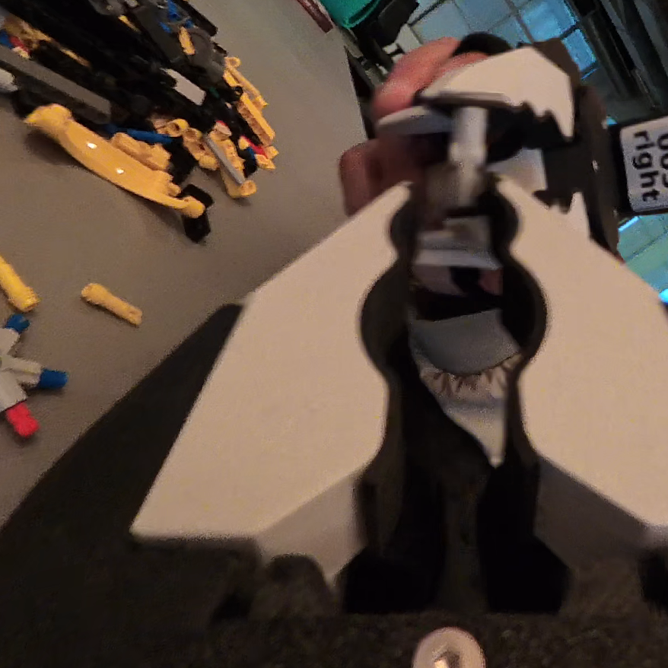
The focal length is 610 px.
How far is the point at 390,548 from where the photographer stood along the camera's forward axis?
27.4cm

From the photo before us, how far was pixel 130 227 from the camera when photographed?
0.26m

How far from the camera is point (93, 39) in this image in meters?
0.27

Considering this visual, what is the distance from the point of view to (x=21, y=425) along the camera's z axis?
0.17 metres

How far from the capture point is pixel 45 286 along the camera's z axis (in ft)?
0.69

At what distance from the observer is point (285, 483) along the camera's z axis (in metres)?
0.07

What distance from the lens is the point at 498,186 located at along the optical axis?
12.0 centimetres

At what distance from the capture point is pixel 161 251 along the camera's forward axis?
268 millimetres
